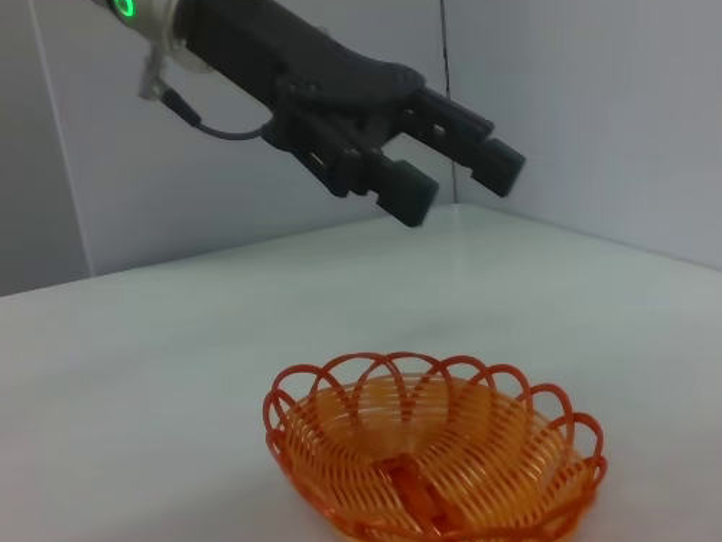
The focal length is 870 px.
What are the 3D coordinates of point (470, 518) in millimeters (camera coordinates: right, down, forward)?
(45, 102, 359)

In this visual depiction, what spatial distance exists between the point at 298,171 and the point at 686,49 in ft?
1.286

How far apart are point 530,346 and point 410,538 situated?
0.268 m

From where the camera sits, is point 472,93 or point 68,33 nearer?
point 68,33

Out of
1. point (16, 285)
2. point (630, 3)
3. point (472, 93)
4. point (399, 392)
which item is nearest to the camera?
point (399, 392)

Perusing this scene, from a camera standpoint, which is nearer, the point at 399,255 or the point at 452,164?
the point at 399,255

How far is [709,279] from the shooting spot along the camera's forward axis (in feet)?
2.067

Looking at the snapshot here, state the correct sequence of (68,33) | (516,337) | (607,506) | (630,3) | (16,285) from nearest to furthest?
(607,506), (516,337), (630,3), (68,33), (16,285)

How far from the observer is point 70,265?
43.33 inches

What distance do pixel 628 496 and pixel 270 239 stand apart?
0.562m

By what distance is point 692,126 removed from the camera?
25.06 inches

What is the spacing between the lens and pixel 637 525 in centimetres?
35.6

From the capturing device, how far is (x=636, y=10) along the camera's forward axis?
663mm

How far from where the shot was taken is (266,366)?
0.558 meters

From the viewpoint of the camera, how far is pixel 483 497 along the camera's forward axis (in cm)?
37.0

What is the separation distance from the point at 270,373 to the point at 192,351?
0.078 metres

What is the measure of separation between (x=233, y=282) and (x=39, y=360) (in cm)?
18.5

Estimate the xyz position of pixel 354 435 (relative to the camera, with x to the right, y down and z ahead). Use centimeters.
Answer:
(-0.3, 8.0, 42.1)

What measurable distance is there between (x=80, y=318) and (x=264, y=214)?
24.1 cm

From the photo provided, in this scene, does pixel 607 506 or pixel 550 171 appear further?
pixel 550 171

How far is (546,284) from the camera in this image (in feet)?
2.153

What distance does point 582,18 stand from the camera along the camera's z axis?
718 millimetres

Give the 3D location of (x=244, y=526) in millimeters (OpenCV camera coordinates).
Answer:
(-51, 112, 382)
